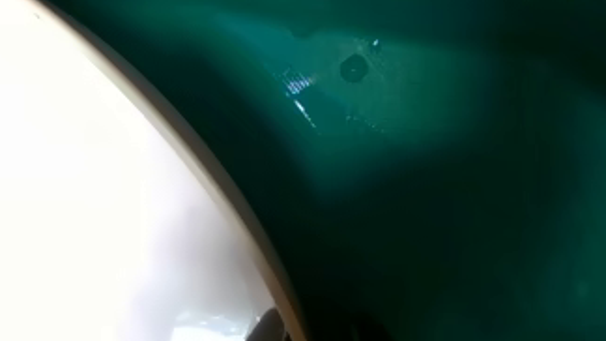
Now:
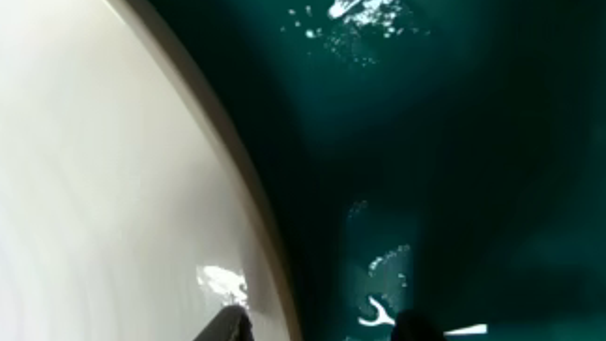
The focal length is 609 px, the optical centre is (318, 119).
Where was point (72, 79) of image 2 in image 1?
[80, 209]
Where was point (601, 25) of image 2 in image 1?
[585, 190]
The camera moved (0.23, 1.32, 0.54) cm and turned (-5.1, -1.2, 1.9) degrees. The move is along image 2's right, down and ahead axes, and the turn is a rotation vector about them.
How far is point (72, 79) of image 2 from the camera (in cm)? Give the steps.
Same point in image 1: (80, 209)
Lens distortion: small
Without the rotation = (80, 209) rotated by (5.1, 1.2, -1.9) degrees = (99, 161)
Disparity in y = 161 - 79 = 82 px
Pixels from centre = 161 - 119 = 42 px
Depth = (focal length × move down - pixels from centre × move ahead) / disparity = (609 × 1.32 - 42 × 0.54) / 82 = (803.88 - 22.68) / 82 = 781.2 / 82 = 9.5 cm
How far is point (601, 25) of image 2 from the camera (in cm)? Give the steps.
Same point in image 1: (585, 190)
Lens distortion: small
Without the rotation = (585, 190) rotated by (5.1, 1.2, -1.9) degrees = (600, 127)
Disparity in y = 127 - 25 = 102 px
Pixels from centre = 127 - 119 = 8 px
Depth = (focal length × move down - pixels from centre × move ahead) / disparity = (609 × 1.32 - 8 × 0.54) / 102 = (803.88 - 4.32) / 102 = 799.56 / 102 = 7.8 cm
